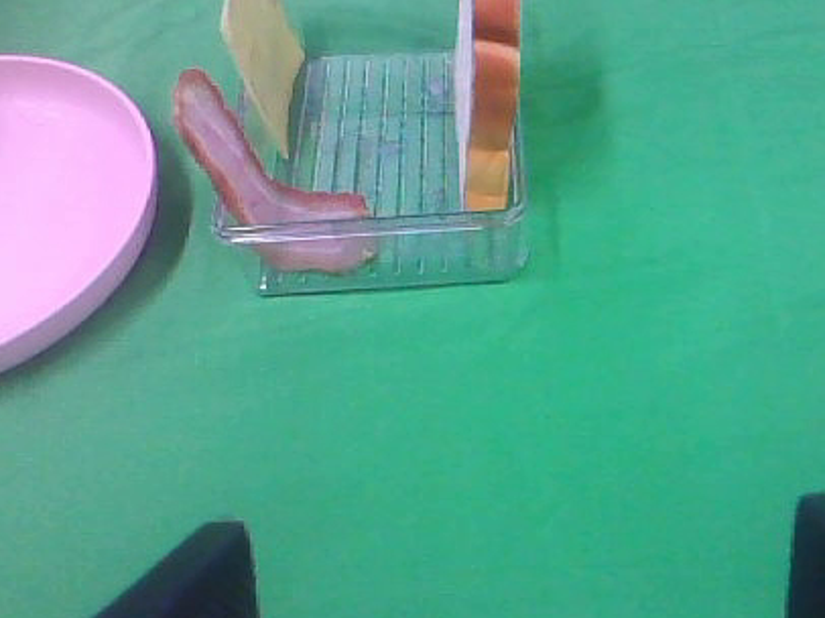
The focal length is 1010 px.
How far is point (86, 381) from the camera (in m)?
0.44
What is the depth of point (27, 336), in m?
0.42
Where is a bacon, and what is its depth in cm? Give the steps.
Location: (257, 200)
Endpoints: (173, 117), (359, 265)
Apparent size = √((359 − 173)² + (265 − 117)²) = 238 px
Actual size ≈ 9.9 cm
Distance = focal length × actual size / apparent size = 1010 × 9.9 / 238 = 42.0 cm
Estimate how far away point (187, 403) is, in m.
0.43
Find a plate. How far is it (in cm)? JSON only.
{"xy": [5, 169], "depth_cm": 51.6}
